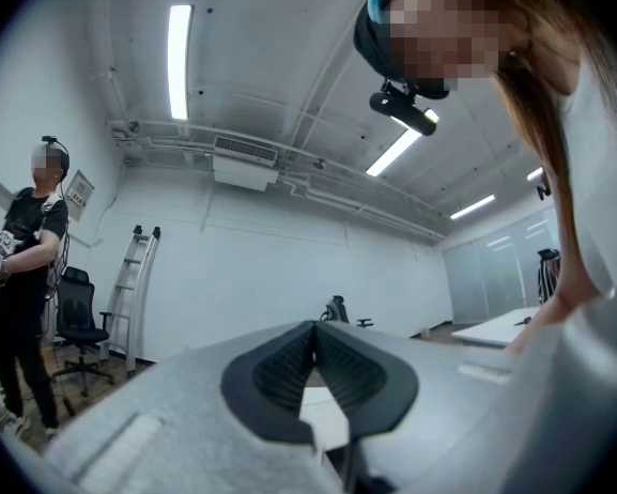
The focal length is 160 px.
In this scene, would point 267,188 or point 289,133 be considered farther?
point 267,188

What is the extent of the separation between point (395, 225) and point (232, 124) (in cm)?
359.1

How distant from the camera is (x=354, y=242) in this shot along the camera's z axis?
3028 millimetres

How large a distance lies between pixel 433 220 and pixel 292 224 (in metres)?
4.540

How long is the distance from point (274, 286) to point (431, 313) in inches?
155.00

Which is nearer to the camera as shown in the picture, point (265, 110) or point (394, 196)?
point (265, 110)

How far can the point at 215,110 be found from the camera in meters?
1.521

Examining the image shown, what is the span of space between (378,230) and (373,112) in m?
2.333

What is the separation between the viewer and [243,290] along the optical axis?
1988 millimetres

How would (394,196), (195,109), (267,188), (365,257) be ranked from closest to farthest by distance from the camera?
(195,109)
(267,188)
(365,257)
(394,196)

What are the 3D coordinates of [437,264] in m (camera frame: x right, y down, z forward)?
(3.938, 0.560, 4.153)

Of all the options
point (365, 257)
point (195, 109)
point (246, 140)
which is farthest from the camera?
point (365, 257)

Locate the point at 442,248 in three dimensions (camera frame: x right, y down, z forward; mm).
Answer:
(4125, 74, 4165)

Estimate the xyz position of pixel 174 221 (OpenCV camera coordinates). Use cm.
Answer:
(-185.1, -33.9, 183.5)

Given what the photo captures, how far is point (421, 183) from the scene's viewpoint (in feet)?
10.384

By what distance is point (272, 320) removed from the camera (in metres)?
2.016

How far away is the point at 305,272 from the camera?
2437 mm

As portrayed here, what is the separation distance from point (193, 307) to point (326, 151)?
9.932ft

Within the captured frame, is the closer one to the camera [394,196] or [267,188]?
[267,188]

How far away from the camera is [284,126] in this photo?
184.5 cm

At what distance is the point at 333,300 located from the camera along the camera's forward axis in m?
2.453

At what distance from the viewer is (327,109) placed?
1.756m

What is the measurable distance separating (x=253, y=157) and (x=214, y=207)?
0.967 meters
